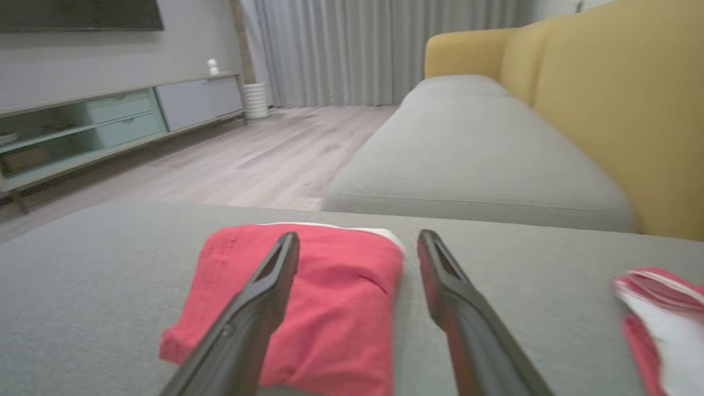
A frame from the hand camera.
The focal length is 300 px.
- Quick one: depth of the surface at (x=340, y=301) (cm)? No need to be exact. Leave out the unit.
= 19
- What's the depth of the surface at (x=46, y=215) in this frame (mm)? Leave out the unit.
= 1397
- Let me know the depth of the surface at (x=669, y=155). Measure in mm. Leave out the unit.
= 435
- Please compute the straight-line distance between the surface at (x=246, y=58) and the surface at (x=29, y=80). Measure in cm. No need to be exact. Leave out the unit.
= 186
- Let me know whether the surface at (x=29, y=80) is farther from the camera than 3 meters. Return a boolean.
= false
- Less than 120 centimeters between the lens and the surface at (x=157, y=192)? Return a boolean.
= false
